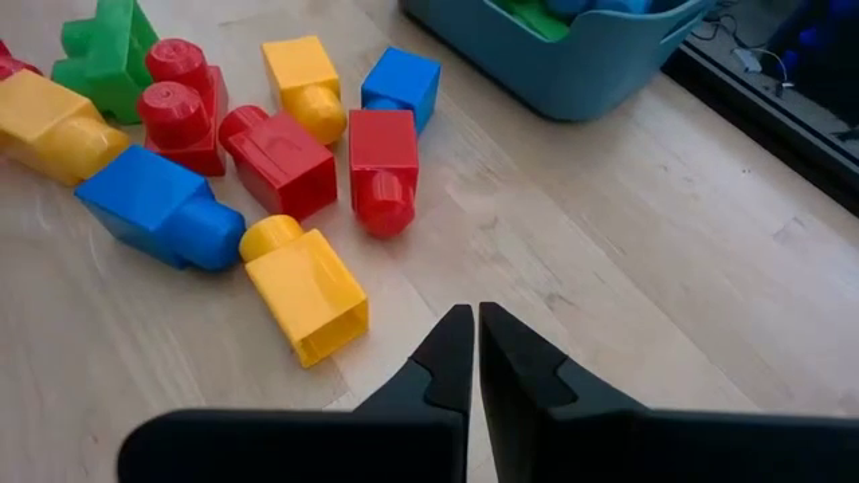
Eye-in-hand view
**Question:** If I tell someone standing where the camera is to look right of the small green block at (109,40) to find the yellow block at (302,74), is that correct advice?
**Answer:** yes

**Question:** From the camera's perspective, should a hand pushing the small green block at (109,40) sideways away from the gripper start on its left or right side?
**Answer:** right

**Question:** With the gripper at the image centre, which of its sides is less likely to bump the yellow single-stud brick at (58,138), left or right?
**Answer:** right

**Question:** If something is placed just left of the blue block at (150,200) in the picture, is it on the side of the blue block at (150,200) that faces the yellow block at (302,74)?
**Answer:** no

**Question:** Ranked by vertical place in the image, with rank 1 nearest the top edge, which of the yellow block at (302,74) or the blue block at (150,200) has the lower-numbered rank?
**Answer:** the yellow block

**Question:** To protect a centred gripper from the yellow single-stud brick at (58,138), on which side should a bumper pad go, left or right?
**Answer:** left

